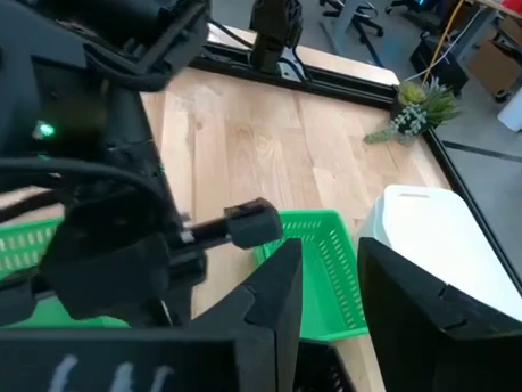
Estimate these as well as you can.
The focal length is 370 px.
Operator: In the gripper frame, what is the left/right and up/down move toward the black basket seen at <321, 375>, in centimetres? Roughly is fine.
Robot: right 1, down 21
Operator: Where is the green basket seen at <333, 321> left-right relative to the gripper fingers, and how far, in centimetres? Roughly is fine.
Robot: right 3
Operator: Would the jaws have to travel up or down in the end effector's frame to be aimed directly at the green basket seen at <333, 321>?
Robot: down
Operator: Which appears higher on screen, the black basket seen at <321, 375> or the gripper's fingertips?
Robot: the gripper's fingertips
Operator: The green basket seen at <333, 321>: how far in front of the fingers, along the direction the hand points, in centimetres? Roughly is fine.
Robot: 24
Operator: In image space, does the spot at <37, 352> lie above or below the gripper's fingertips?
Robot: below
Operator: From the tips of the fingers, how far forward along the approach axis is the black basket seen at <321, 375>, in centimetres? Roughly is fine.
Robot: 15
